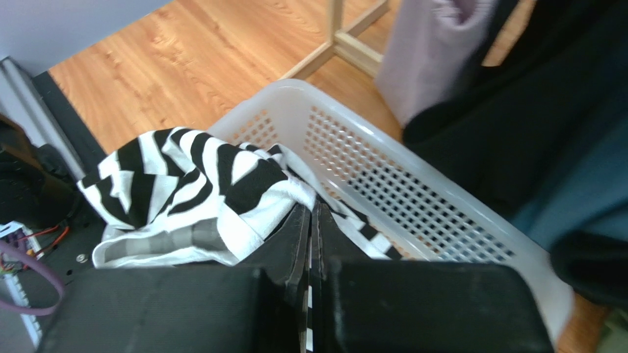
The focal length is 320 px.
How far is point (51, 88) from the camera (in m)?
0.502
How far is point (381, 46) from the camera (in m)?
0.517
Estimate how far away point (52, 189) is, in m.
0.356
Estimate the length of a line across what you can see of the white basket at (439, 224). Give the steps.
True size ≈ 34.7 cm
Edges: (247, 100), (572, 304)
Apparent size = √((572 − 247)² + (304 − 100)²) = 384 px
